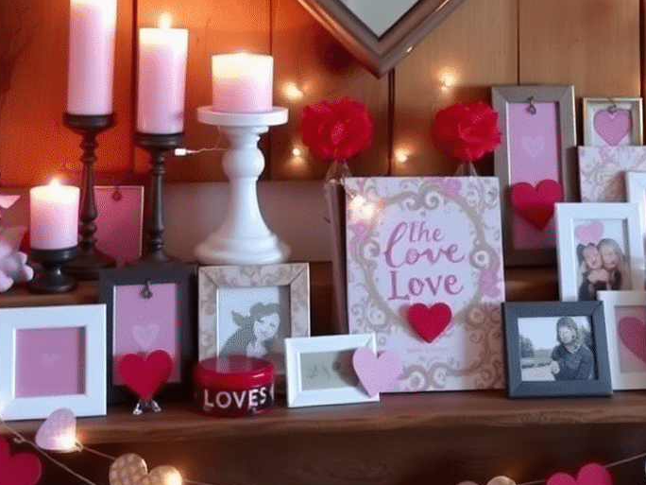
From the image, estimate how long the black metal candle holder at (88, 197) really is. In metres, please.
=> 0.22 m
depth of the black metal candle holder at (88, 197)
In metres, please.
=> 2.52 m
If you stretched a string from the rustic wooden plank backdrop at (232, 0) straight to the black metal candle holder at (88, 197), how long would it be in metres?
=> 0.34 m
